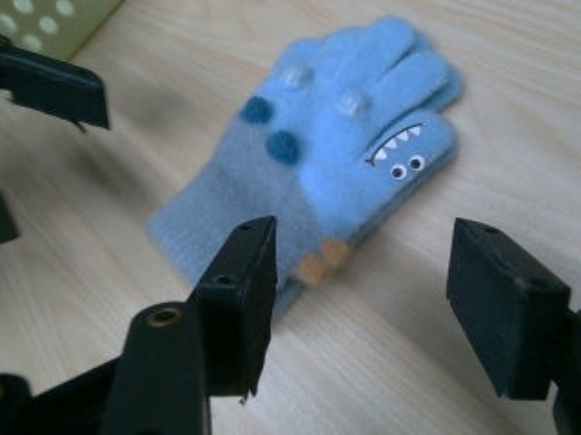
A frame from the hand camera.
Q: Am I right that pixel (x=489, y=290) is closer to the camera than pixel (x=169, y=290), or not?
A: Yes
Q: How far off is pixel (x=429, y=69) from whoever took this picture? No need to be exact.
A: 153 mm
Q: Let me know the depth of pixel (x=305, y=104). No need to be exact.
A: 157 mm
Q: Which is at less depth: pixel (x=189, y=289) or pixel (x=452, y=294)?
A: Pixel (x=452, y=294)
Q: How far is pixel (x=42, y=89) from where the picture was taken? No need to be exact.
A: 175 mm
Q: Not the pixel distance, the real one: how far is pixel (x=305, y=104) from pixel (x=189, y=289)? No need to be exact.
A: 92 mm
